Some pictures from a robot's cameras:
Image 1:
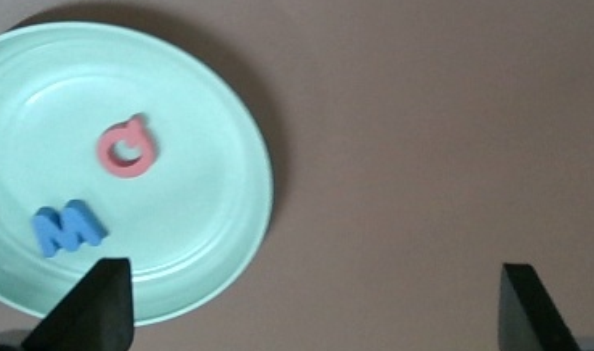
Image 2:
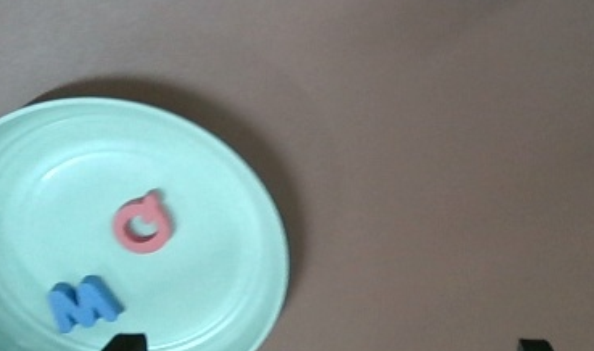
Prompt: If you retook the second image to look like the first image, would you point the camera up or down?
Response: down

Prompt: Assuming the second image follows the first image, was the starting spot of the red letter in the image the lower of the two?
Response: no

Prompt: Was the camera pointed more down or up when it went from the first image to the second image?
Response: up

